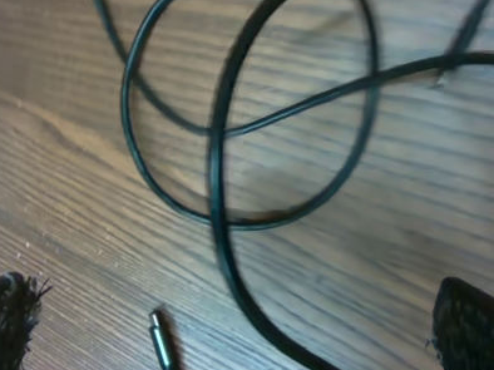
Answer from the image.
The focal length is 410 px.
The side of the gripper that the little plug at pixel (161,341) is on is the left.
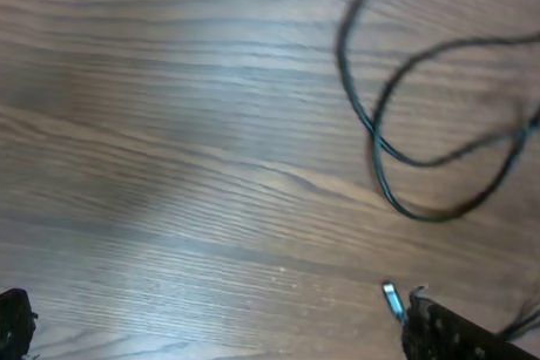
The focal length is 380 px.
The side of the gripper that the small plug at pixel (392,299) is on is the right.
